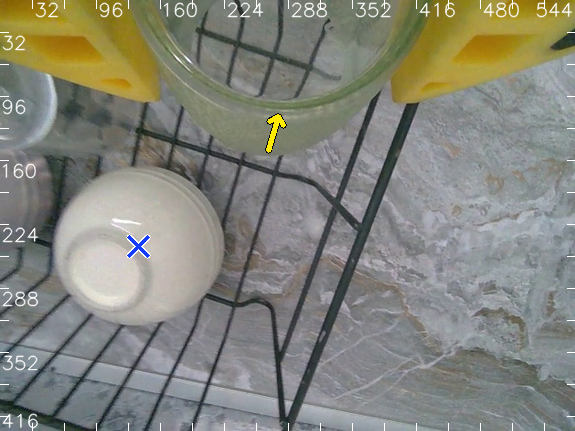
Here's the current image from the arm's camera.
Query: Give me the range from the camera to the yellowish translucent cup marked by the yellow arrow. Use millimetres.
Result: Roughly 68 mm from the viewpoint.
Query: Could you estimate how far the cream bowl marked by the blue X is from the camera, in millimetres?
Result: About 205 mm.
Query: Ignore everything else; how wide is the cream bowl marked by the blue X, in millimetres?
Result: Around 104 mm, I'd say.
